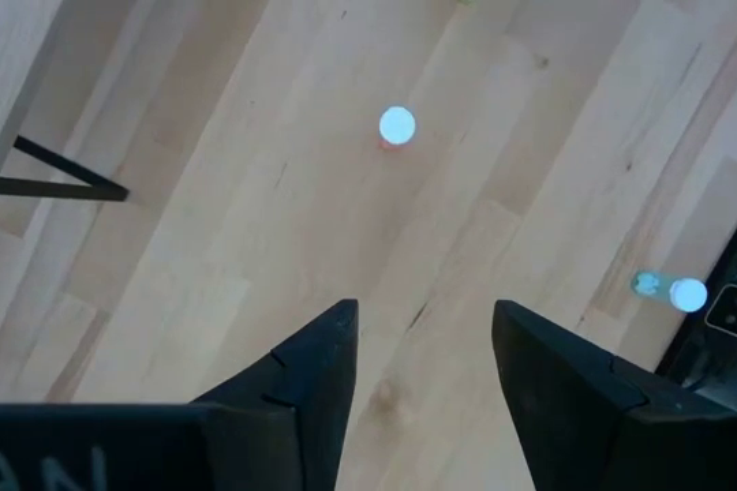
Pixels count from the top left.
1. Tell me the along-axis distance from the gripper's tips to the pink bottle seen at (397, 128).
around 245 mm
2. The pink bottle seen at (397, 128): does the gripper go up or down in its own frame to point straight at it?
up
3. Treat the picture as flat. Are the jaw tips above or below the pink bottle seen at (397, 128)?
below
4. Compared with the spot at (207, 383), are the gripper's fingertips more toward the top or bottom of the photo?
top
